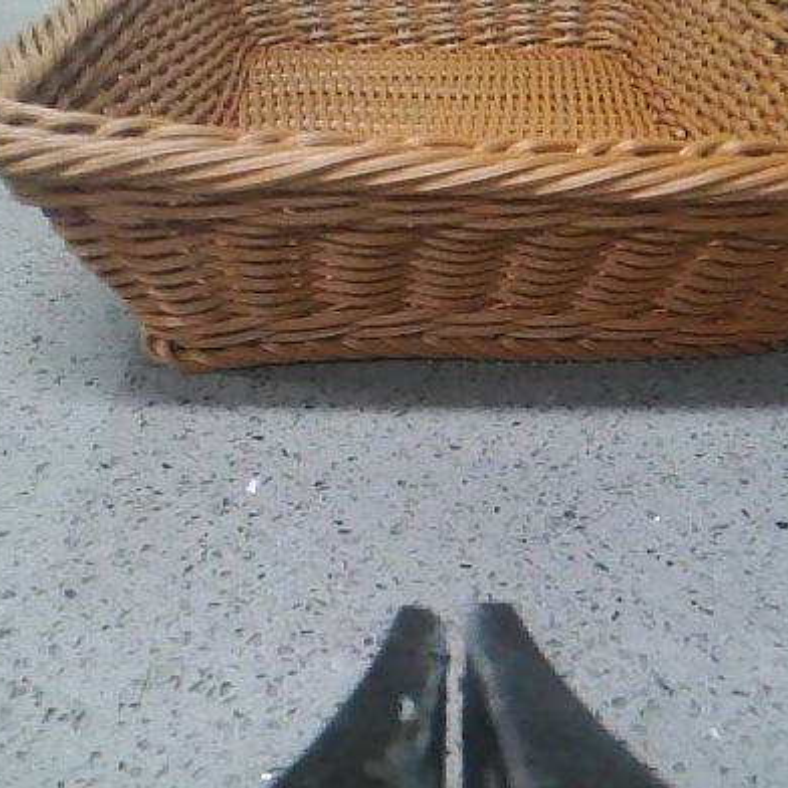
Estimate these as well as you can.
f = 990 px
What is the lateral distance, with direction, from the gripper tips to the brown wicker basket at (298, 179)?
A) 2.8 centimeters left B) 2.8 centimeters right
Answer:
A) 2.8 centimeters left
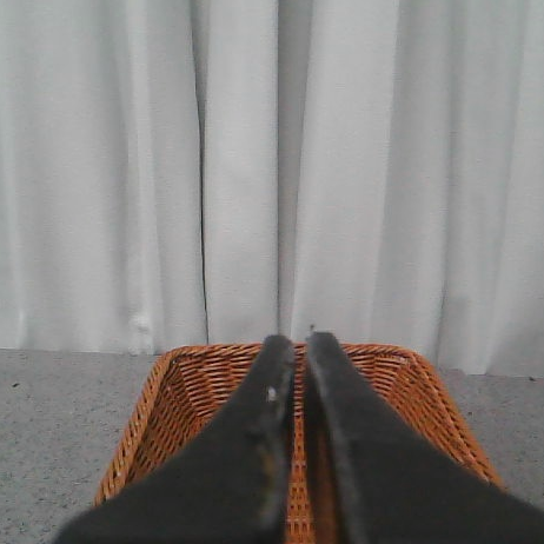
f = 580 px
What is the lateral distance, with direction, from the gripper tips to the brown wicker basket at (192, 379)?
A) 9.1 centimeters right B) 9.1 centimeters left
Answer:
B) 9.1 centimeters left
